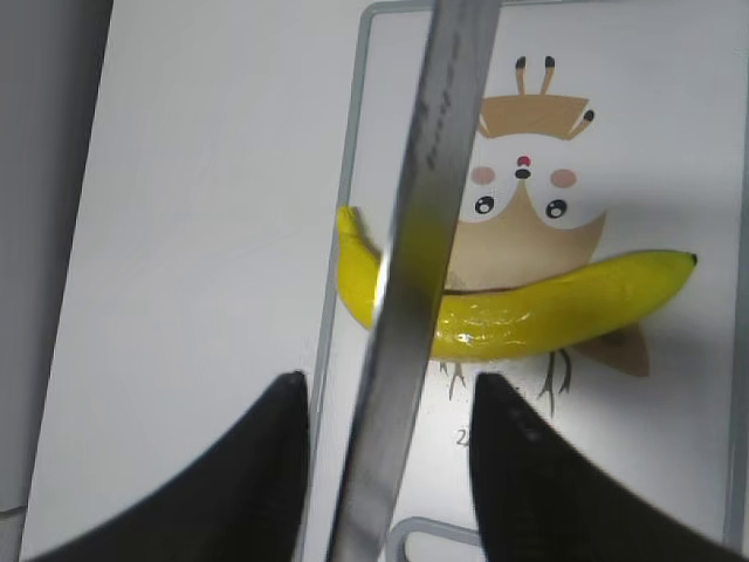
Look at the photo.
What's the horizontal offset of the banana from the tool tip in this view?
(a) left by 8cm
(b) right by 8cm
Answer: b
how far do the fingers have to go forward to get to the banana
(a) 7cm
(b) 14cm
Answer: b
